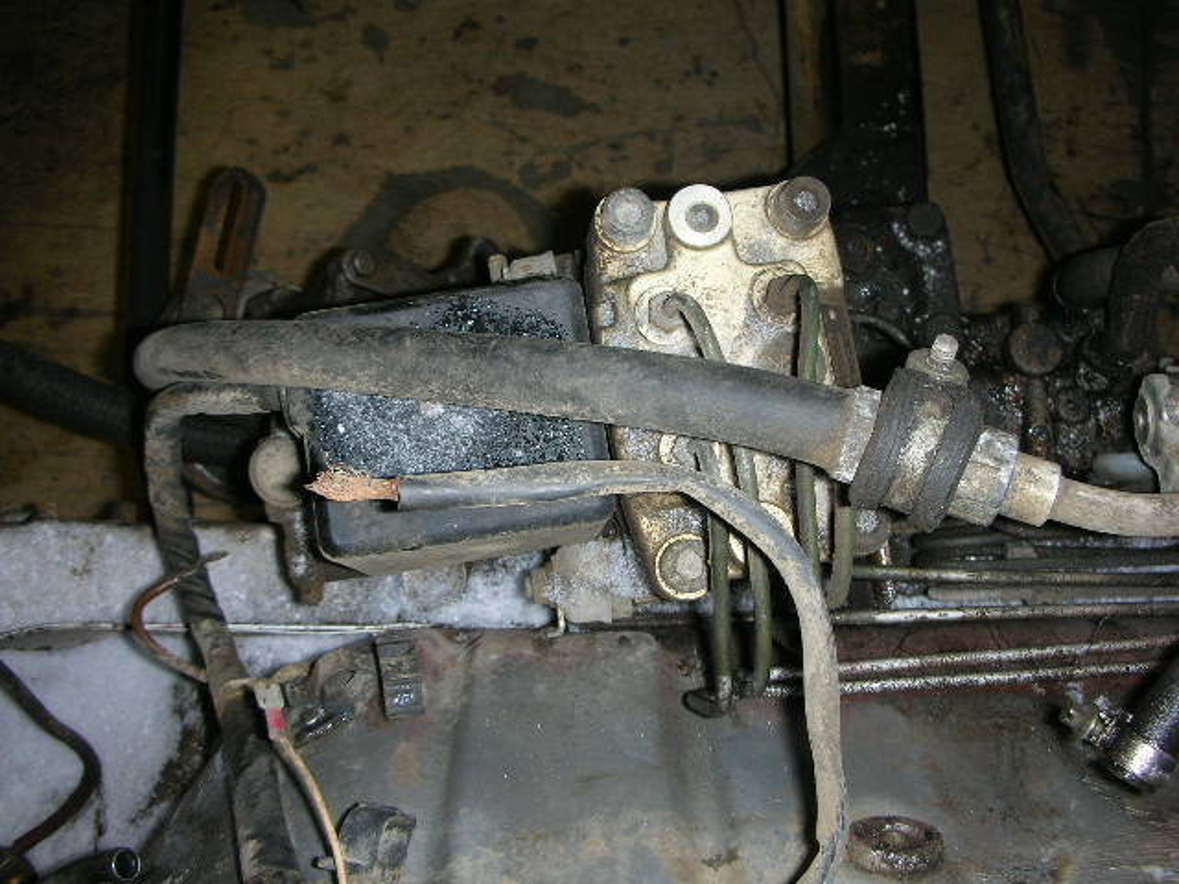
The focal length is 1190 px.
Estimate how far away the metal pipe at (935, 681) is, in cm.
48.0
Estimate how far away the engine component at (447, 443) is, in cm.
41.2
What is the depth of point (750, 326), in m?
0.374
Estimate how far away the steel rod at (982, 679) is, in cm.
48.0
